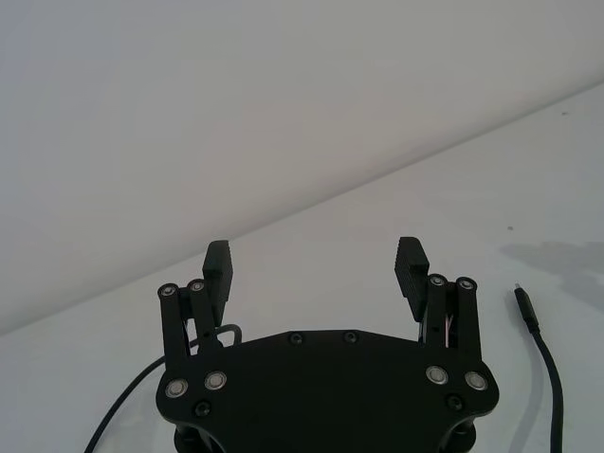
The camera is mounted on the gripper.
distance camera the spot at (x=298, y=150)
(in centimetres) Digits only. 47.7
Straight-line distance, the spot at (x=481, y=25) to the spot at (x=155, y=86)? (in centimetres) Digits only. 44.4
Between the spot at (x=481, y=25) and the spot at (x=155, y=86), what's closest to the camera? spot at (x=155, y=86)
Can you tell if the spot at (x=451, y=40) is closer to the camera than the spot at (x=265, y=100)? True or false? False
Answer this for the image: the spot at (x=118, y=12) closer to the camera than the spot at (x=516, y=142)? True or false? True
Judging from the image, how far is the spot at (x=451, y=40) from the spot at (x=265, y=100)? (in centimetres) Digits only. 28.4
